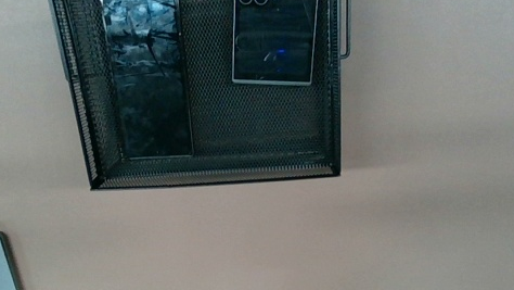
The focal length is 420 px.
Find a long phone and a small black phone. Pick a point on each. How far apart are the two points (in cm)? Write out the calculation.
Long phone: at (145, 71), depth ≈ 40.4 cm
Small black phone: at (274, 36), depth ≈ 36.8 cm
Offset across the image ≈ 12.3 cm
Depth offset = 40.4 - 36.8 = 3.6 cm
Straight-line distance = √(offset across the image² + depth offset²) = √(12.3² + 3.6²) = 12.8 cm
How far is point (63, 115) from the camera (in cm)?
55.3
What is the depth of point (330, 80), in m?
0.39
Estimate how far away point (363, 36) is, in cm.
49.4
